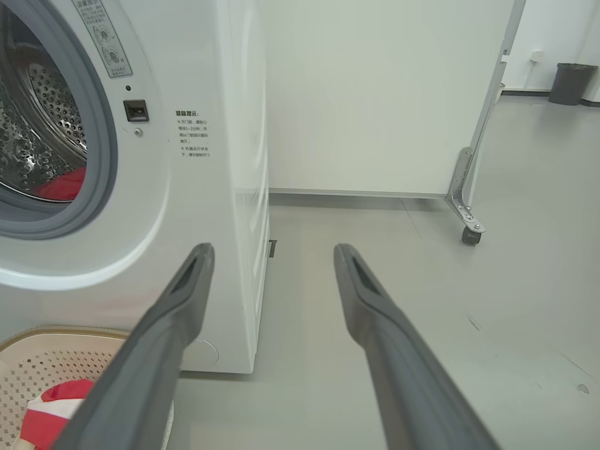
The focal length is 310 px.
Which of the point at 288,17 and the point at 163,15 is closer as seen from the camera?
the point at 163,15

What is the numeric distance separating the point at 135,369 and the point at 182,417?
54.4 centimetres

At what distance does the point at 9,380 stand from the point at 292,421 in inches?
18.39

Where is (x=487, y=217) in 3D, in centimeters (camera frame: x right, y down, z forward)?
(63.8, -2.5, 112.2)

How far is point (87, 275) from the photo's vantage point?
0.406 metres

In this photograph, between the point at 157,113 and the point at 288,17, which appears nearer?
the point at 157,113

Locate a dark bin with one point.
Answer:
(571, 82)

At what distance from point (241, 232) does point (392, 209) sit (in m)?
0.873

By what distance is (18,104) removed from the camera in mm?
578

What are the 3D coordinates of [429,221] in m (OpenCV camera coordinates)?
(0.429, -0.010, 1.084)

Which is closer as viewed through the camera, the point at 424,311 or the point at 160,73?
the point at 160,73

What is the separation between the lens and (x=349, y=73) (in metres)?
0.882

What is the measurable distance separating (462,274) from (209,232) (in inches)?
28.92

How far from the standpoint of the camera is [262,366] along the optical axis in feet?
1.903

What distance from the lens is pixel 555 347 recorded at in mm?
656

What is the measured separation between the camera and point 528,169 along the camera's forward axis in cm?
152.3

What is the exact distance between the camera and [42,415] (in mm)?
396

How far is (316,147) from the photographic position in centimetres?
98.3
